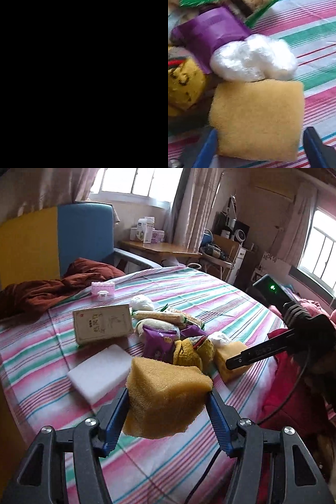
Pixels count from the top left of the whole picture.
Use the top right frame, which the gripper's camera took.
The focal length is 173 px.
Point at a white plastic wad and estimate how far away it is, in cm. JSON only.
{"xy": [255, 60], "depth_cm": 12.3}
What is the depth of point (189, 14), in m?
0.152
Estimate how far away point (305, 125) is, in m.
0.145
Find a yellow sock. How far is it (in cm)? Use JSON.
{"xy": [173, 84], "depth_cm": 11.4}
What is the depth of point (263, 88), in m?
0.119
